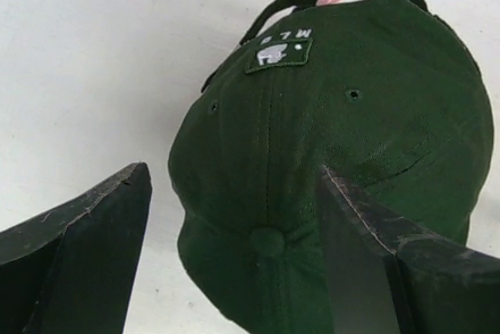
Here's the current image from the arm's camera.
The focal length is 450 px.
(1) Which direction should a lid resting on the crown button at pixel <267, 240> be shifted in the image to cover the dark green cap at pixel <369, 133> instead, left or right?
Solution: right
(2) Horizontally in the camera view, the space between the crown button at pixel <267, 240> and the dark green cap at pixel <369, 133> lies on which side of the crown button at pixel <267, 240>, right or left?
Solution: right
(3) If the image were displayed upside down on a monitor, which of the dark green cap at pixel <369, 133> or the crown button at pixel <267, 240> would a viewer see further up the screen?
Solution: the crown button
